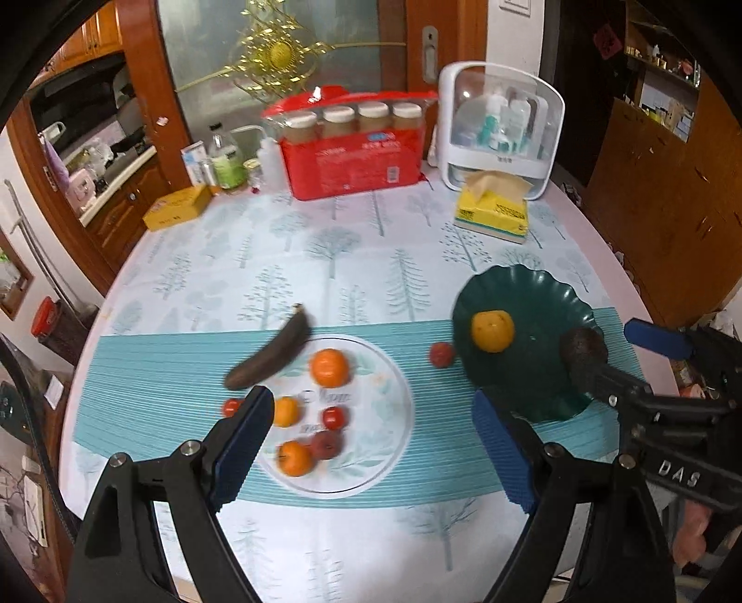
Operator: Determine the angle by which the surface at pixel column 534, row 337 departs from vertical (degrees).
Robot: 89
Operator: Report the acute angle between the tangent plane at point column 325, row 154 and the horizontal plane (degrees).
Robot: 85
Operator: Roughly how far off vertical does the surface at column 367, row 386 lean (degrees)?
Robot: 90
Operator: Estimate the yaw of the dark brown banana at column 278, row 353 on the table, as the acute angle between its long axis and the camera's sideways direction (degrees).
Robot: 53
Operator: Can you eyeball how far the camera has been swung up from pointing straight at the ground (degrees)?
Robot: 38
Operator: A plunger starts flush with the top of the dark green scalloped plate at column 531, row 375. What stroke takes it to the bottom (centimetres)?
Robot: 2.0
